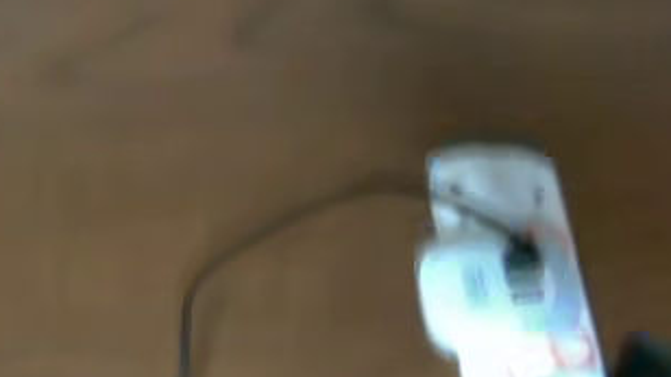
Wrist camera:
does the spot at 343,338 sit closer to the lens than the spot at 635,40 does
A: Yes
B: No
A
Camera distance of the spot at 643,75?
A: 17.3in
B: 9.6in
A
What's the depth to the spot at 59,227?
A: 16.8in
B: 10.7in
A
